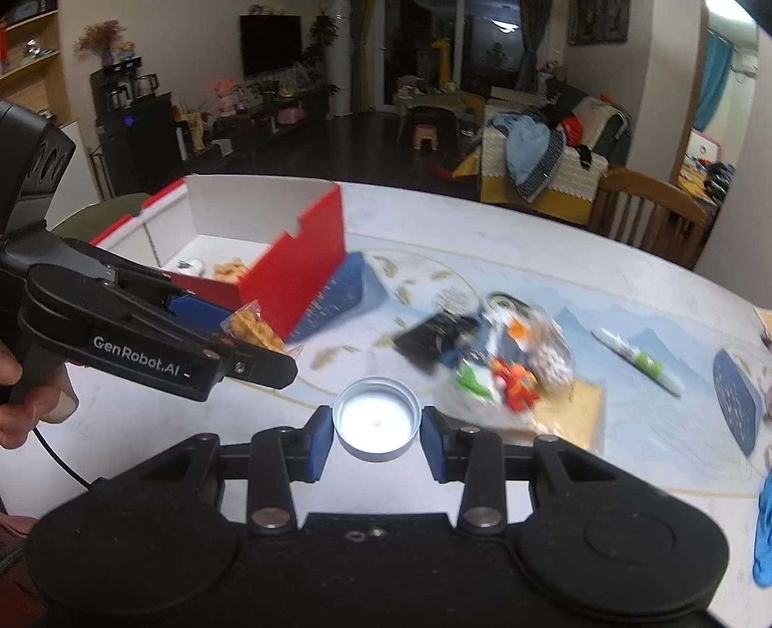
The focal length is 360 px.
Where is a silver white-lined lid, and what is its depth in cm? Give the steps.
Location: (378, 418)
Endpoints: (376, 376), (376, 462)
Size in the image = 462 − 376 = 86 px
True size ≈ 3.6 cm
Depth = focal length × true size / size in the image = 360 × 3.6 / 86 = 15.1 cm
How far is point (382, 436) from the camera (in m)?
0.14
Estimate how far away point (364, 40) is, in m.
3.48
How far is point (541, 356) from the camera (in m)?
0.28
